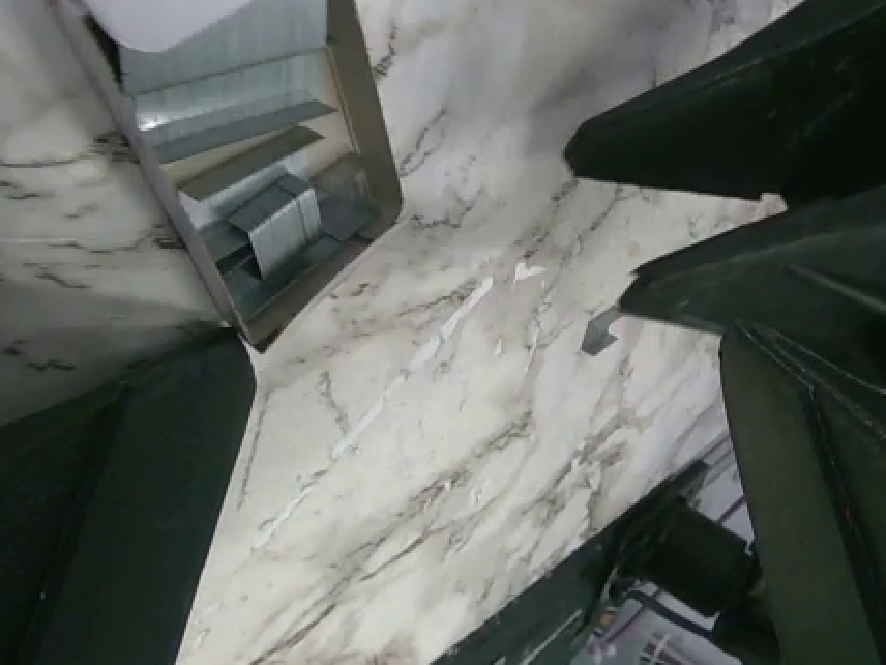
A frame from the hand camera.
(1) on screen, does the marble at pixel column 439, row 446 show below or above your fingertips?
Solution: below
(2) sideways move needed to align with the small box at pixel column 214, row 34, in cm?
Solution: 3.5cm left
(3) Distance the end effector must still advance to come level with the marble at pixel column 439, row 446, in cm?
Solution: about 2.8cm
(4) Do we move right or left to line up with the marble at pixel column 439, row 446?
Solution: left
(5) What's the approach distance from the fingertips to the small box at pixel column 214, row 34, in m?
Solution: about 0.012m
